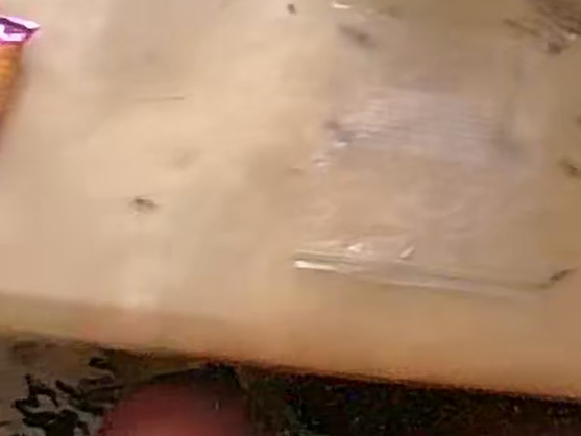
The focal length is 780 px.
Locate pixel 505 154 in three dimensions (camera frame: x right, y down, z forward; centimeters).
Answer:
(12.1, -3.6, 43.5)

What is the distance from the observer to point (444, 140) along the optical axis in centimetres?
43.9

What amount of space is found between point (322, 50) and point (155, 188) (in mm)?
127

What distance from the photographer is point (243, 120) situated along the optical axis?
0.445 m

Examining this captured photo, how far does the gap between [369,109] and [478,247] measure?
3.94 inches

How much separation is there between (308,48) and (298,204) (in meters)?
0.097

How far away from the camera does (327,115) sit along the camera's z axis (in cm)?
44.6

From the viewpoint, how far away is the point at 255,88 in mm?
450

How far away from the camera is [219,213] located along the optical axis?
432 mm

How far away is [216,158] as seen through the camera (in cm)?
44.1

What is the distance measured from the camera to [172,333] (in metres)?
0.416

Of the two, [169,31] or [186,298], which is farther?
[169,31]

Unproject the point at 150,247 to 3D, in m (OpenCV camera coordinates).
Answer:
(-0.077, 0.016, 0.430)

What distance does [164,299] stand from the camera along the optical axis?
419 millimetres

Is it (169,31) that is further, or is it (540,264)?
(169,31)

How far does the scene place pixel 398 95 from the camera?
448mm

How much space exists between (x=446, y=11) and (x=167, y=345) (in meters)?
0.253

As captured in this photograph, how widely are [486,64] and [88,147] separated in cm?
23.7

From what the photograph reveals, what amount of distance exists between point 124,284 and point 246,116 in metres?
0.116

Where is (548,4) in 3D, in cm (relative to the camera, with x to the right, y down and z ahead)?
(15.4, -12.8, 46.0)
